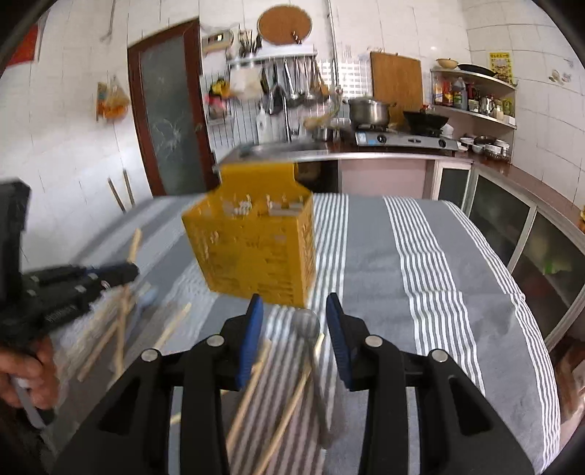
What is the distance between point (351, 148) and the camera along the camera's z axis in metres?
1.051

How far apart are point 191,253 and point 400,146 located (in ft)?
3.593

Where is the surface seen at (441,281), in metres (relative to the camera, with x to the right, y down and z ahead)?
(0.204, 0.057, 0.258)

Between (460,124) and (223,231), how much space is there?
2076 mm

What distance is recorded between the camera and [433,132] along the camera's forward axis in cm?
104.5

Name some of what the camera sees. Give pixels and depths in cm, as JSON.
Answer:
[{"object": "striped cloth", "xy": [421, 274], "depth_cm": 27.7}, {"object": "metal spoon", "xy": [307, 323], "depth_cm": 23.2}]

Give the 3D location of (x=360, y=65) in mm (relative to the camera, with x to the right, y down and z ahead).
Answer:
(462, -1200, 1153)

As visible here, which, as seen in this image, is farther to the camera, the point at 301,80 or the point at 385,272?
the point at 301,80

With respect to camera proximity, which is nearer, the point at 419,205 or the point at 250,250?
the point at 250,250

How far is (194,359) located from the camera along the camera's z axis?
65mm

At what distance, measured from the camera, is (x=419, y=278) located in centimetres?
27.1

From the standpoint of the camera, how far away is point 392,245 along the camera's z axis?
344mm

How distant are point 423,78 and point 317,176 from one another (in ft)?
4.076

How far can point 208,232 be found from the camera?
0.218 metres

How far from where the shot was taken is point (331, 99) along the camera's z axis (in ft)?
4.186

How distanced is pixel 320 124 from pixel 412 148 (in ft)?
2.041

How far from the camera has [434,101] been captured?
48.45 inches
